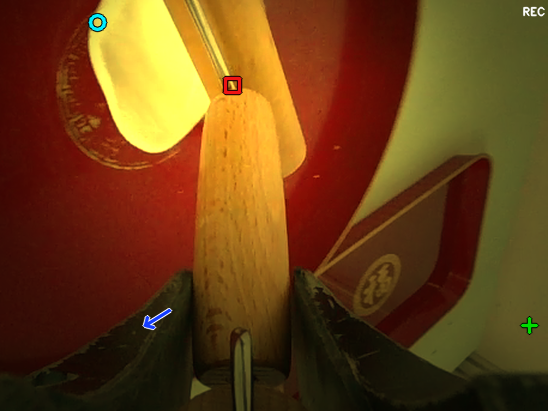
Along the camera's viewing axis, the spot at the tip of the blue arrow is 10 centimetres out.
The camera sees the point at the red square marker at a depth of 18 centimetres.
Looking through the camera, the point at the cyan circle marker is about 18 centimetres away.
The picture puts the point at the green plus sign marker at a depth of 61 centimetres.
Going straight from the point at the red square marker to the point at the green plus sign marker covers 57 centimetres.
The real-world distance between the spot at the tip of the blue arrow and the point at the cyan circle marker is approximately 13 centimetres.
